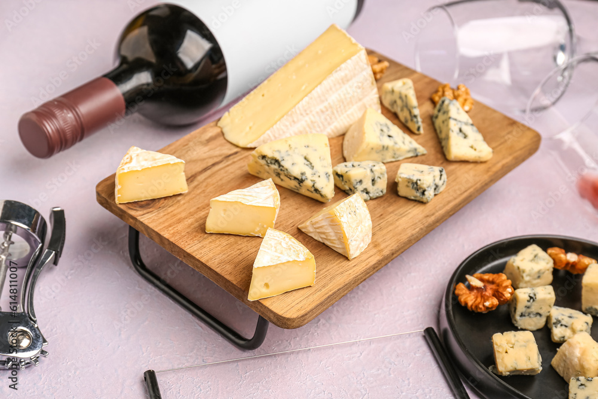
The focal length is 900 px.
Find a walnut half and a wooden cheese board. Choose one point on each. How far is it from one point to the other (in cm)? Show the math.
Walnut half: at (484, 292), depth ≈ 56.5 cm
Wooden cheese board: at (293, 210), depth ≈ 58.5 cm
Gap across the image ≈ 13.0 cm
Depth gap = 58.5 - 56.5 = 2.0 cm
Distance = √(gap across the image² + depth gap²) = √(13.0² + 2.0²) = 13.2 cm
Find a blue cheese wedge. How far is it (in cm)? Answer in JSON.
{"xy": [297, 165], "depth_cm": 58.7}
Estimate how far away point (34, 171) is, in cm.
67.0
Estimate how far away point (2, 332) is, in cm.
52.6
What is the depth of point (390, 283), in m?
0.61
